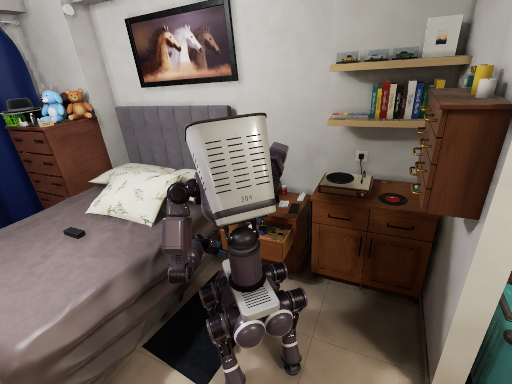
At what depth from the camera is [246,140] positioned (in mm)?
1108

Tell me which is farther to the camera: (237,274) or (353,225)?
(353,225)

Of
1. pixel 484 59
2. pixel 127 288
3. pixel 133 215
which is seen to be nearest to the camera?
pixel 484 59

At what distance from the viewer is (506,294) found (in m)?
1.311

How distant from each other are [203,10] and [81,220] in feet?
6.060

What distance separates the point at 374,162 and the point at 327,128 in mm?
434

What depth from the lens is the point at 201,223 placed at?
2.081 m

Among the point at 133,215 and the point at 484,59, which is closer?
the point at 484,59

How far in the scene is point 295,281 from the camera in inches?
87.12

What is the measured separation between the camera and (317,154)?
2.230 m

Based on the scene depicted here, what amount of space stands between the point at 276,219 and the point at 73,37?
243.0cm

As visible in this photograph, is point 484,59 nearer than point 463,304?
No

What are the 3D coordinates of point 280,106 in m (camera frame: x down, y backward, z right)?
(-0.679, -2.193, 0.195)

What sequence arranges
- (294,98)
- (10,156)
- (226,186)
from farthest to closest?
(10,156) → (294,98) → (226,186)

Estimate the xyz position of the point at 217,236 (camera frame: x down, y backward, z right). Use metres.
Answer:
(0.363, -2.252, -0.314)

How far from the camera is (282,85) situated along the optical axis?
2.118 metres

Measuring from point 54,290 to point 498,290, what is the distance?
2.000m

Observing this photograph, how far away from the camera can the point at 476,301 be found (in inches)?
43.71

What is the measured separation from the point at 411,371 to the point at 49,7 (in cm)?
384.5

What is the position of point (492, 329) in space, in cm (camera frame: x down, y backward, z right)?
(62.3, -125.2, 107.2)

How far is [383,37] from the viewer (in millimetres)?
1730

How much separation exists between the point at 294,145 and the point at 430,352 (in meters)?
1.605

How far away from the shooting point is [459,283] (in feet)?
3.815
